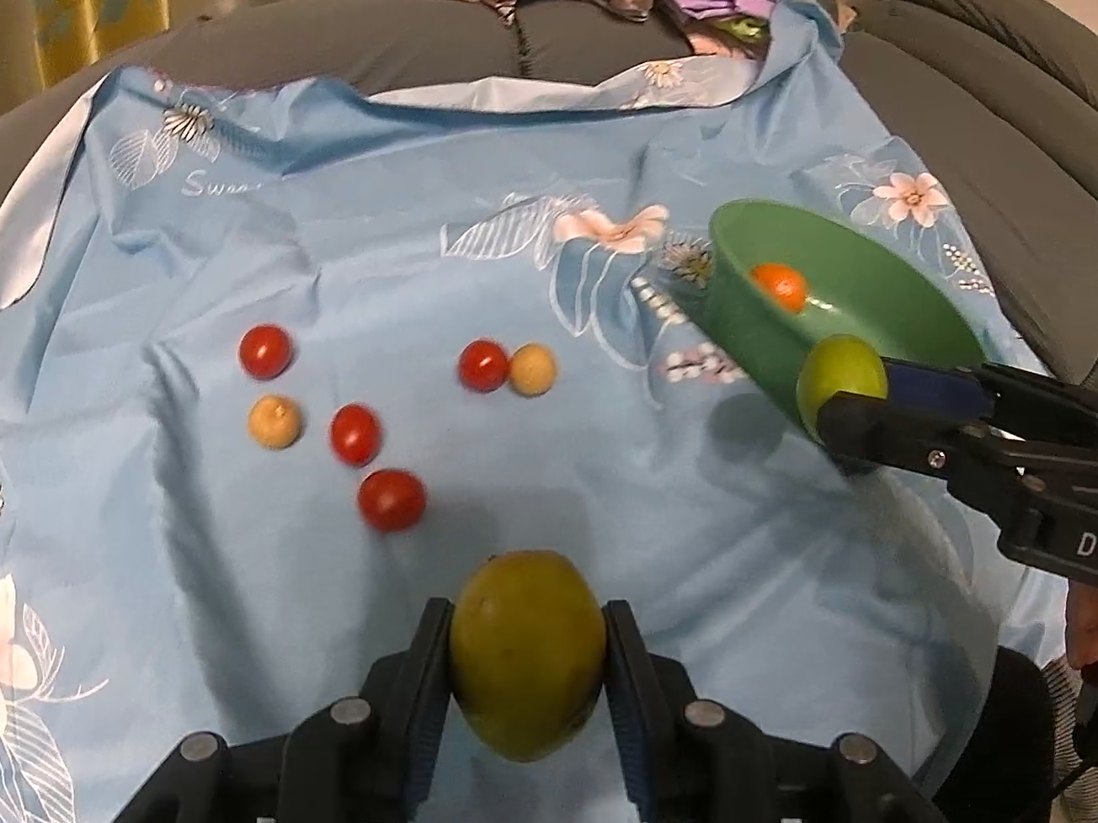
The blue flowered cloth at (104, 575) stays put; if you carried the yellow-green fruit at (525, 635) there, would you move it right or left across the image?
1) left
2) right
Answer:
1
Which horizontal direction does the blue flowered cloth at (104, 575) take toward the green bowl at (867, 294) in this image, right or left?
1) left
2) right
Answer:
2
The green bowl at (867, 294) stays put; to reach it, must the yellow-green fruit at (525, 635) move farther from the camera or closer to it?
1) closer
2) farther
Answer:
2
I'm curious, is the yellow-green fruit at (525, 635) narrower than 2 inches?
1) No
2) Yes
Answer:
2
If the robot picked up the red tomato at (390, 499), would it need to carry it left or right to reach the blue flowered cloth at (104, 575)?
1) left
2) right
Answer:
1
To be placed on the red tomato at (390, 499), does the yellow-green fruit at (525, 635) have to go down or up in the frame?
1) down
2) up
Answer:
2
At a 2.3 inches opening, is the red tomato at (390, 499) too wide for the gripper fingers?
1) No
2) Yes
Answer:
1
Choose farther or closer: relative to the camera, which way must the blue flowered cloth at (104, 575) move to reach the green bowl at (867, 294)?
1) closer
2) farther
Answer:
2
